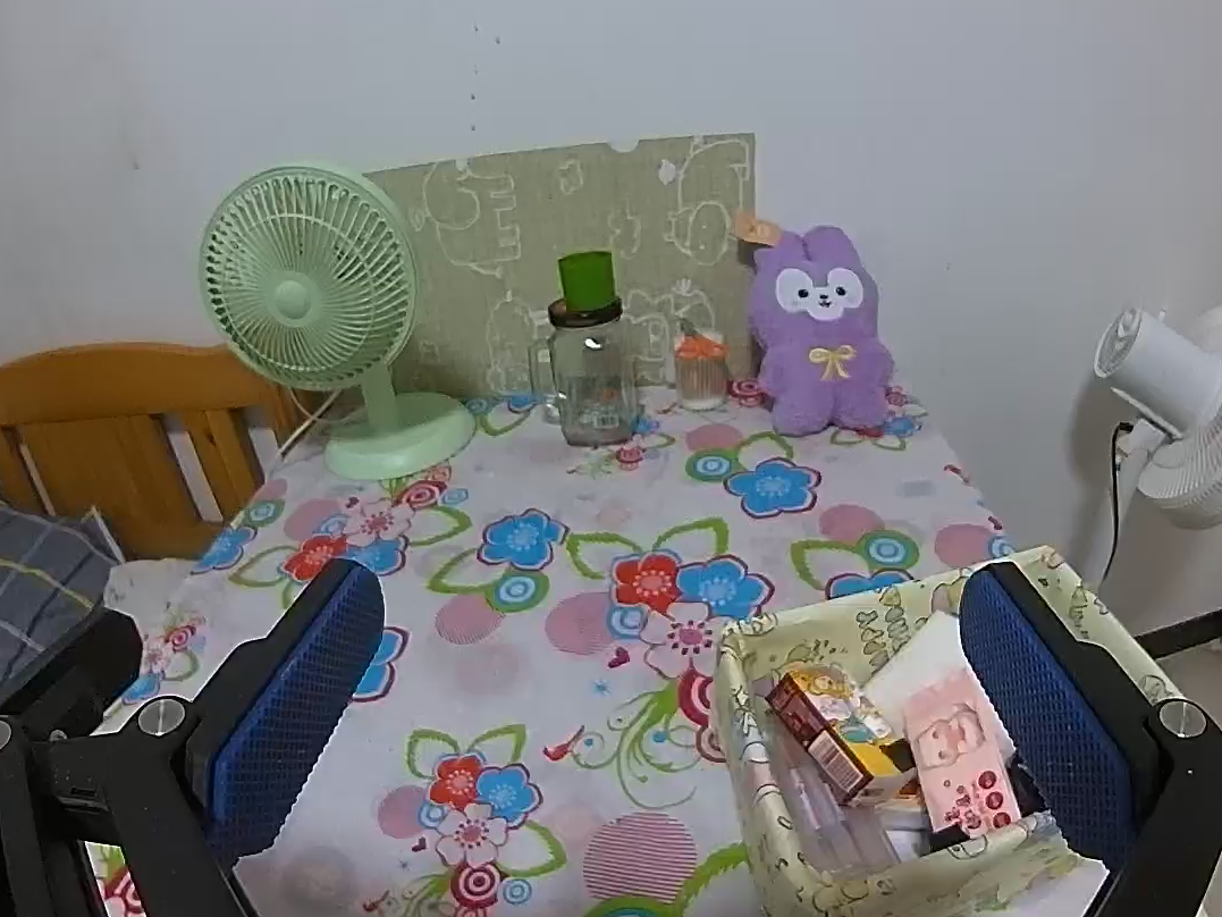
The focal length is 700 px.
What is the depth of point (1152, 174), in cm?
72.3
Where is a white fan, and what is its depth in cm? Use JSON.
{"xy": [1220, 396], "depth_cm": 61.4}
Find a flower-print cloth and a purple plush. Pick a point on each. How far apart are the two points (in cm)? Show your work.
Flower-print cloth: pixel (507, 858), depth: about 29.2 cm
Purple plush: pixel (829, 371), depth: about 66.6 cm
Difference across the image: about 34.8 cm
Depth difference = 66.6 - 29.2 = 37.4 cm
Total distance = sqrt(difference across the image^2 + depth difference^2) = sqrt(34.8^2 + 37.4^2) = 51.1 cm
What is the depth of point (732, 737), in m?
0.288
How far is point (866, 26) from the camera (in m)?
0.671
